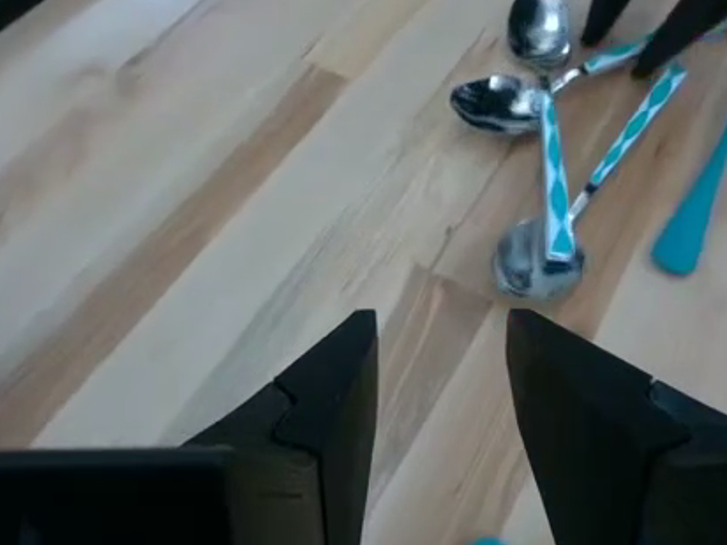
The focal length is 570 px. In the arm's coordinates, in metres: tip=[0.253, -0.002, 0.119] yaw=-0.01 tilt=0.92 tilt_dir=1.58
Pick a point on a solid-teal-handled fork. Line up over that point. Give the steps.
Solid-teal-handled fork: at (712, 179)
Where the gripper would land: (426, 469)
Error right in the image ≈ 0.146 m
Error up in the image ≈ 0.132 m
Image right, in the arm's axes = (cos(yaw), sin(yaw)) = (cos(-0.01), sin(-0.01)) = (1.000, -0.010)
Image up, in the arm's axes = (-sin(yaw), cos(yaw)) = (0.010, 1.000)
Move = error right · image right + error up · image up = 0.146 · (1.000, -0.010) + 0.132 · (0.010, 1.000) = (0.147, 0.131) m
New position = tip + move = (0.253, -0.002) + (0.147, 0.131) = (0.400, 0.129) m
Length of the move = √(0.147² + 0.131²) = 0.197 m
Lined up before the move (within 0.02 m)? 0.197 ≥ 0.02, so no
